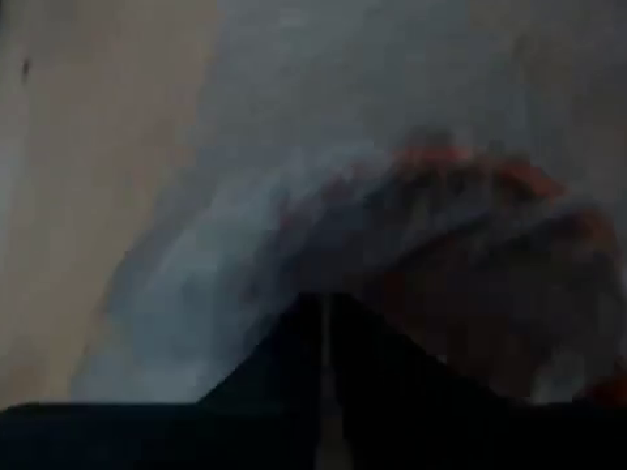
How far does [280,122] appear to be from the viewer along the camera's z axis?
0.657ft

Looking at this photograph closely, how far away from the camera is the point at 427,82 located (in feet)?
0.625

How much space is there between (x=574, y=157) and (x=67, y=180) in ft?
0.808

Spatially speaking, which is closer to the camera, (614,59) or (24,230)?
(614,59)

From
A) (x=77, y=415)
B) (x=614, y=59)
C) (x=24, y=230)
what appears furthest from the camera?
(x=24, y=230)

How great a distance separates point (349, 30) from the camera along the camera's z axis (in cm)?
19.1

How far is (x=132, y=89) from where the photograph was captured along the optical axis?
8.14 inches

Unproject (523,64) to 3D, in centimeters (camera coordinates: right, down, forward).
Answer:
(8.8, -7.2, 18.5)

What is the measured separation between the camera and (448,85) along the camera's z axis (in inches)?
7.47

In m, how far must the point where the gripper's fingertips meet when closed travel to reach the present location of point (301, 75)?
0.127

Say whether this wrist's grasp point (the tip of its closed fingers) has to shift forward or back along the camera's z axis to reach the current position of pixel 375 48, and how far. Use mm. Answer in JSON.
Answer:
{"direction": "forward", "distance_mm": 81}

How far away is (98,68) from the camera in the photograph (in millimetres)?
207

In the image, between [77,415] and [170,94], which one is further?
[170,94]

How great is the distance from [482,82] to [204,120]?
5.04 inches

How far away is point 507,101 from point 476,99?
13mm

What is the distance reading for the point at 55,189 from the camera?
22.0 centimetres

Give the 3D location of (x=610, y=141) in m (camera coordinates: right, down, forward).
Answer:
(0.124, -0.039, 0.186)

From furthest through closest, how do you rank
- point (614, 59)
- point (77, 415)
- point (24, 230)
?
point (24, 230) → point (614, 59) → point (77, 415)

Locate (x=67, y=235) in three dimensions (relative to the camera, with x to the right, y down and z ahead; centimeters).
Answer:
(-13.7, 0.0, 22.3)

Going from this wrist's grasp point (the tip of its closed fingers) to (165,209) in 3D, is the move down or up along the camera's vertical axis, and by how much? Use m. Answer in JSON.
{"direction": "up", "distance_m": 0.032}

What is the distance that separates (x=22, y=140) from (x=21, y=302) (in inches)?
3.68

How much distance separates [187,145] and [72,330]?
0.128 metres

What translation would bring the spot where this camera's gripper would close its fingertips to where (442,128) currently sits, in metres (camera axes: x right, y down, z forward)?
(0.055, -0.066, 0.083)

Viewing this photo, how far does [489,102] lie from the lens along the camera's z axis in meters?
0.189

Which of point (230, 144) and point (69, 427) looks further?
point (230, 144)

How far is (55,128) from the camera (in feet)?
0.706

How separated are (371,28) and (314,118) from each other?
46mm
